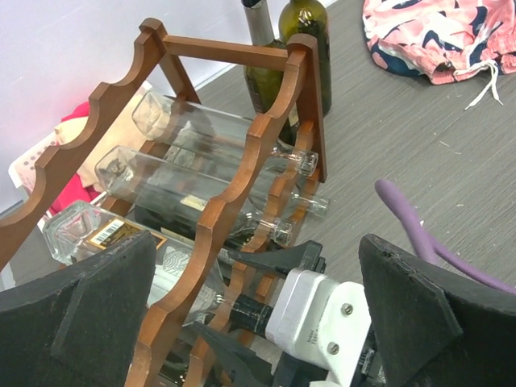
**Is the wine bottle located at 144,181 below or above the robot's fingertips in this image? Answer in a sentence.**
In the image, the wine bottle located at 144,181 is above the robot's fingertips.

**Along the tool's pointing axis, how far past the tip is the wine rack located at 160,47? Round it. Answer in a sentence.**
It's 0.35 meters.

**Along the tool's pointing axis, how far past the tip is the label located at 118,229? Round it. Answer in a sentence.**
It's 0.14 meters.

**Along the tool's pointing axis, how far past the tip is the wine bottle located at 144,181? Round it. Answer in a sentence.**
It's 0.21 meters.

